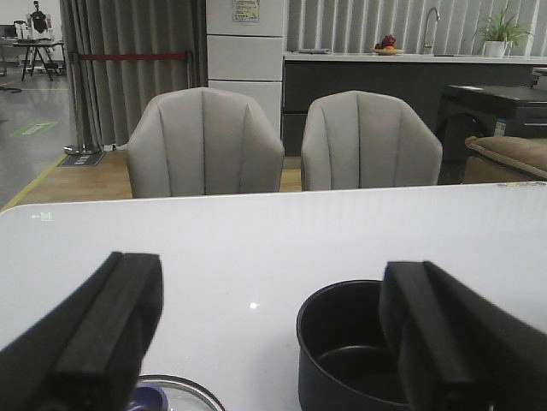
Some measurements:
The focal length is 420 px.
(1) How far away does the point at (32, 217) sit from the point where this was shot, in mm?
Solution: approximately 776 mm
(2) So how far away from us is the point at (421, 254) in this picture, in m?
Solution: approximately 0.690 m
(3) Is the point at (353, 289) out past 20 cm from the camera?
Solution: yes
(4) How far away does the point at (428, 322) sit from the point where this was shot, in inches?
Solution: approximately 3.4 in
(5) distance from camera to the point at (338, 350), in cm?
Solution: approximately 46.9 cm
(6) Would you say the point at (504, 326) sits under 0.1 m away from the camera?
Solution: yes
